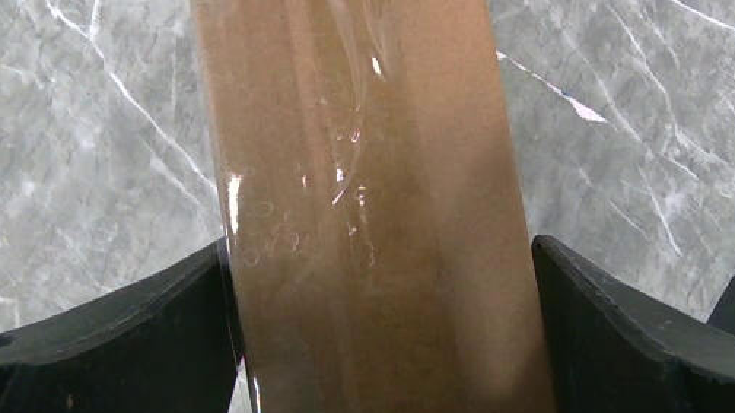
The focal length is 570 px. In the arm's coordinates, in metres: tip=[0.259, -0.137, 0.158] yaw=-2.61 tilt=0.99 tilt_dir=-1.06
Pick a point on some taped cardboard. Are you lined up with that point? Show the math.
Taped cardboard: at (371, 203)
Going straight down, the gripper lands at: (393, 246)
Offset right in the picture: about -0.005 m
Offset up in the picture: about 0.010 m
Picture right, in the arm's axes = (cos(yaw), sin(yaw)) = (cos(-2.61), sin(-2.61)) = (-0.862, -0.507)
Picture up, in the arm's axes = (-sin(yaw), cos(yaw)) = (0.507, -0.862)
Move = offset right * picture right + offset up * picture up = -0.005 * (-0.862, -0.507) + 0.010 * (0.507, -0.862) = (0.009, -0.006) m
New position = tip + move = (0.259, -0.137) + (0.009, -0.006) = (0.268, -0.143) m
Distance to move = sqrt(0.009^2 + (-0.006)^2) = 0.011 m
Lined up (within 0.02 m)? 0.011 < 0.02, so yes
